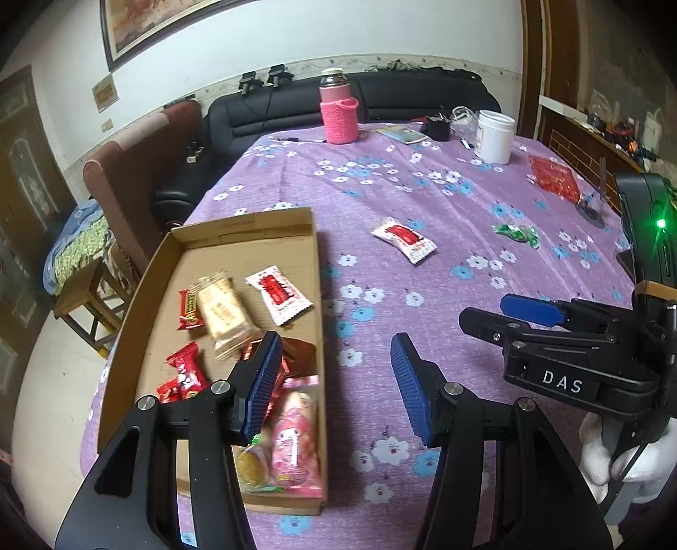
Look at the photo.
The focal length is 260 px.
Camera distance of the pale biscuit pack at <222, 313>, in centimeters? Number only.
21.4
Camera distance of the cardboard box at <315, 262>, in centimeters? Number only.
25.1
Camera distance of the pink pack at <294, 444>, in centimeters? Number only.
14.9
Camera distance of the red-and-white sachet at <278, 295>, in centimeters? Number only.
25.3
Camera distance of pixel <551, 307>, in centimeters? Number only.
14.2
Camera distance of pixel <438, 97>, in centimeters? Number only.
120.0
